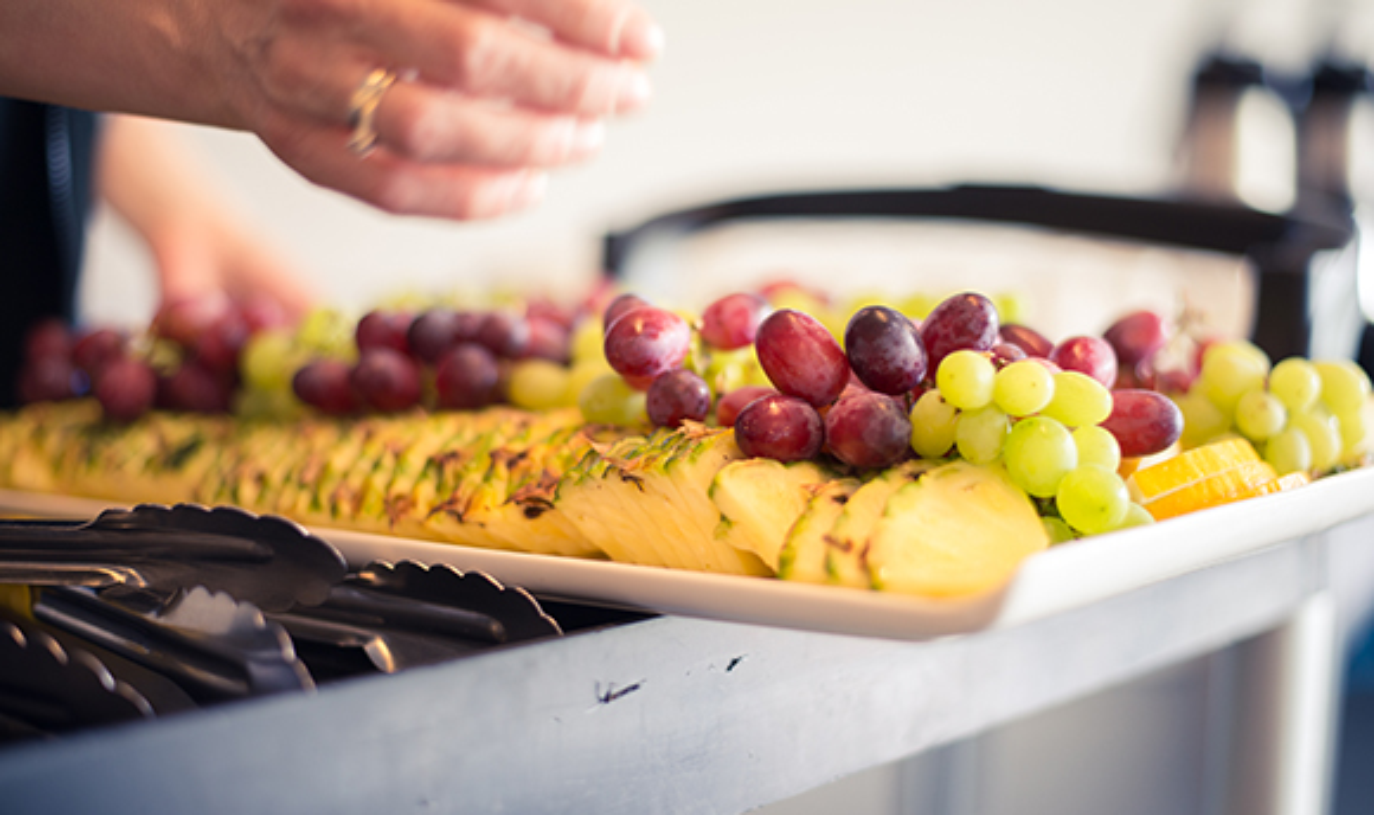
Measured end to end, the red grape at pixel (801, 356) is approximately 0.024 meters.
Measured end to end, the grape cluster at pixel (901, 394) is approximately 0.131 meters.
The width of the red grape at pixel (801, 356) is 0.017 meters.
